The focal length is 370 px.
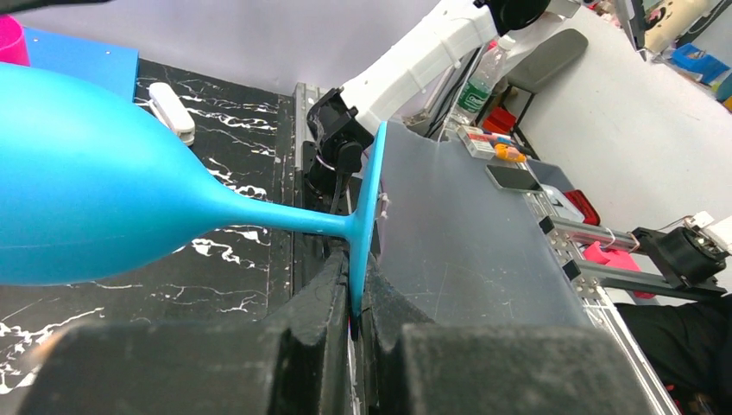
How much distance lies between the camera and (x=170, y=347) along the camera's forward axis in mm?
32

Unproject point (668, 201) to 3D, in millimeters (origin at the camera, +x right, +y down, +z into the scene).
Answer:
(1697, -56, 2020)

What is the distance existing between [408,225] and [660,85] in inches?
95.46

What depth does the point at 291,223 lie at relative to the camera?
130mm

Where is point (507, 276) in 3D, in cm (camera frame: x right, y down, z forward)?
(24.7, 10.8, 61.9)

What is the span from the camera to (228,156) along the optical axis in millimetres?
556

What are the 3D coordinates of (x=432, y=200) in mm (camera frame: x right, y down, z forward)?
(132, -20, 680)

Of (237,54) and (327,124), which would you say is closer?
(327,124)

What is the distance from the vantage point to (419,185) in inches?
27.44

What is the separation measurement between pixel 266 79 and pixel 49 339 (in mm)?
565

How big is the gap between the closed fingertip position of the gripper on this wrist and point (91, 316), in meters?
0.329

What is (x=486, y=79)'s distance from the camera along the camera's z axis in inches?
31.70

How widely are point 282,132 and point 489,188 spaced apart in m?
0.441

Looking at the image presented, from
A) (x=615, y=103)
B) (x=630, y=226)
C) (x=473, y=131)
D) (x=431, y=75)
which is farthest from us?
(x=615, y=103)

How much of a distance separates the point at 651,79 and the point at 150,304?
9.313ft

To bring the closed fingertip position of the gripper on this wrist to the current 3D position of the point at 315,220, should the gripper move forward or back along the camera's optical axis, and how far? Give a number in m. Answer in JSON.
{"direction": "back", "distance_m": 0.019}

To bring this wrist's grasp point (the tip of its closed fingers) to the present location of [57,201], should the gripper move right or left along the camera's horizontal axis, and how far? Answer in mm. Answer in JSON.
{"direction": "left", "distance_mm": 84}

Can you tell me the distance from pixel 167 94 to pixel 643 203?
8.191ft

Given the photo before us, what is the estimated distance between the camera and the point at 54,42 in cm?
55.2

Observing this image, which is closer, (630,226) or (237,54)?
(237,54)

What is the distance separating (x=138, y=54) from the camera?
659mm

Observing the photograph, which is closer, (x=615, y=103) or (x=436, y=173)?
(x=436, y=173)

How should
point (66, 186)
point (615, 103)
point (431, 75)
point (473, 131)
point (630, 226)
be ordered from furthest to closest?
point (615, 103) → point (630, 226) → point (473, 131) → point (431, 75) → point (66, 186)

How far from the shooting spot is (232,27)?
0.662m

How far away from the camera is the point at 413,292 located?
0.517 m

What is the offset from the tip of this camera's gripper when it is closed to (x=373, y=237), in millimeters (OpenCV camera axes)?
(23, 21, 407)

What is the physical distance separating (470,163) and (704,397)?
25.97 inches
